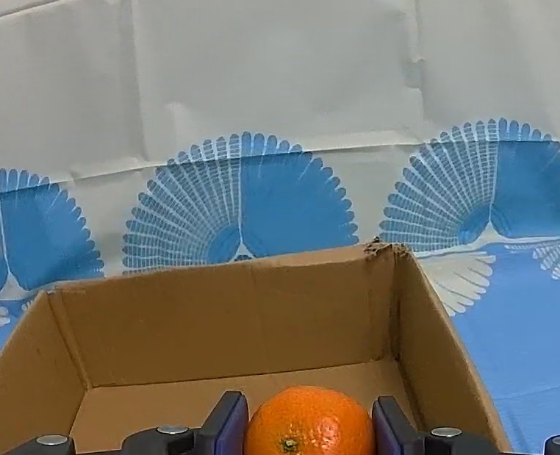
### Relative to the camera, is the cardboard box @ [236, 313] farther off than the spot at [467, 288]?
No

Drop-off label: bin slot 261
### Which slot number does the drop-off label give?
Slot 261

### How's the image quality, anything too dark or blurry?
The lighting is even and the view is reasonably clear, though a bit soft.

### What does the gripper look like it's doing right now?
It seems to be picking up or placing a piece of fruit at the box.

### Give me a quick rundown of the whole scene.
An orange citrus fruit sits between dark gripper fingers at the bottom of the frame, in front of an open, empty-looking cardboard box. Behind it is a creased white and blue cloth with fan-shaped patterns.

